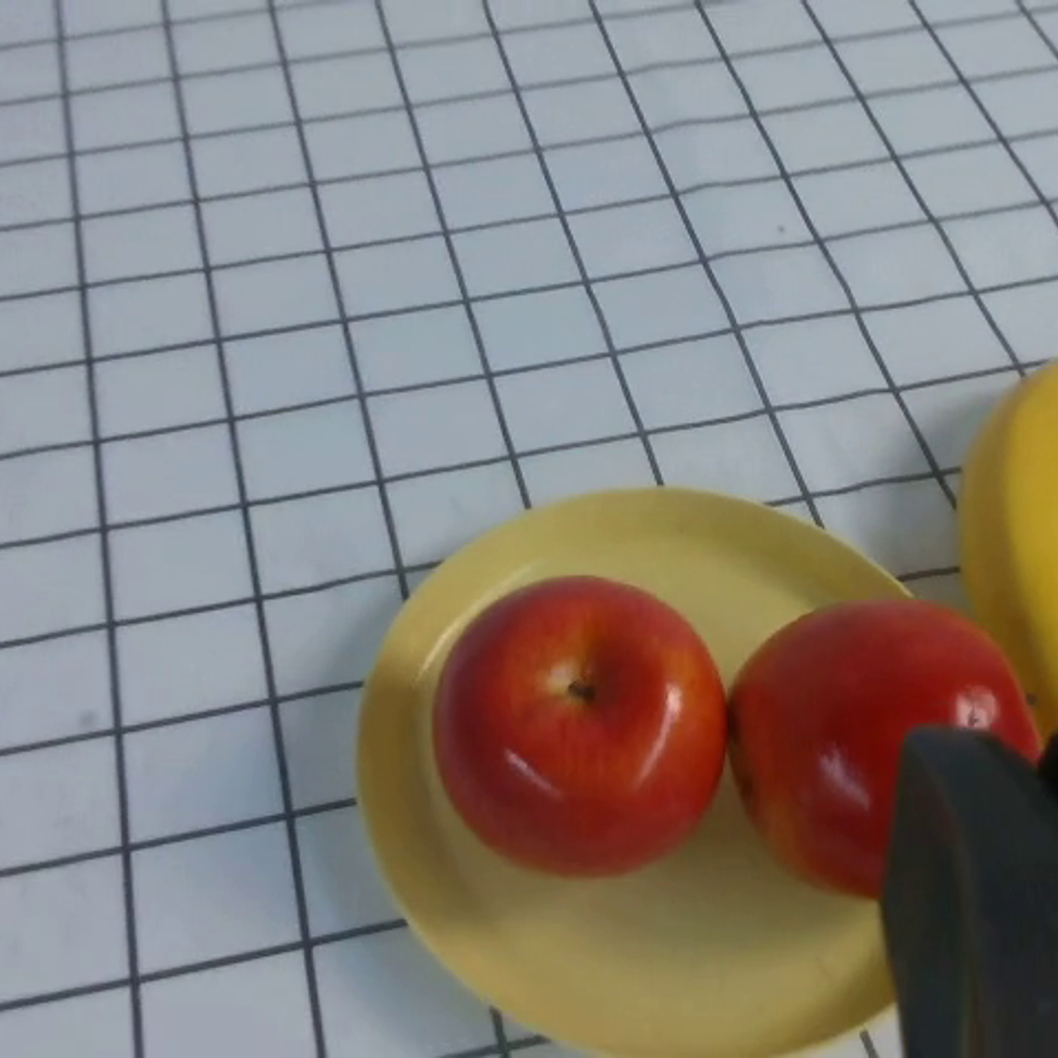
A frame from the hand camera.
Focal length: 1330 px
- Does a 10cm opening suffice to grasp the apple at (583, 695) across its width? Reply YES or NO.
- YES
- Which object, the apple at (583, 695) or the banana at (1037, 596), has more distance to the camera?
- The banana
